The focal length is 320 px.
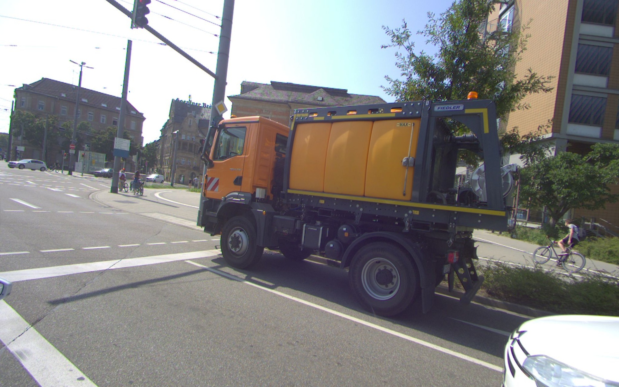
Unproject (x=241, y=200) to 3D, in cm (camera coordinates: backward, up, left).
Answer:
(-632, 2, 137)

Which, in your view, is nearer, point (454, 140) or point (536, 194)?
point (454, 140)

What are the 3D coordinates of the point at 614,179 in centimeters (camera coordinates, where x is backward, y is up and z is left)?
(-1827, 124, -1740)

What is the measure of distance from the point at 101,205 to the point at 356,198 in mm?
14800

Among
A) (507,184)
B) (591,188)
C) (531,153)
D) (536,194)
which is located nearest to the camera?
(507,184)

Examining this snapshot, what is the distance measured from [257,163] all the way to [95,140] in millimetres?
80228

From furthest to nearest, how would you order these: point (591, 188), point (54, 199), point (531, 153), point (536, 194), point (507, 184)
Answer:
point (536, 194) > point (591, 188) > point (54, 199) > point (531, 153) > point (507, 184)

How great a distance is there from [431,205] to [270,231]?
9.42 feet

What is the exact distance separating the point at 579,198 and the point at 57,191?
31.2 m

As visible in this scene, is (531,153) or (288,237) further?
(531,153)

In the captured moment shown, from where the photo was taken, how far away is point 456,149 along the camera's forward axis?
6.24 m

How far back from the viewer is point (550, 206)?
22533mm

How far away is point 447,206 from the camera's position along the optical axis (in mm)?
4262

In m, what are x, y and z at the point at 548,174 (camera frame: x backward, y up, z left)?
(-21.38, 1.78, -15.95)

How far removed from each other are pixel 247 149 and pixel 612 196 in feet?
75.5

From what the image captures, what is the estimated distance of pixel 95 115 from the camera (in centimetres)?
7791

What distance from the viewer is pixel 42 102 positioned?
71.1m

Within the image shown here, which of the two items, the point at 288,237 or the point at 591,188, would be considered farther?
the point at 591,188

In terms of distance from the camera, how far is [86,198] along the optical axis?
17254mm

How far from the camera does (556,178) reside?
20.3m

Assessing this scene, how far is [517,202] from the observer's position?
13.2 ft

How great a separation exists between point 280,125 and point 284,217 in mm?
2178

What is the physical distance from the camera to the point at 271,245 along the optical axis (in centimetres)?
613
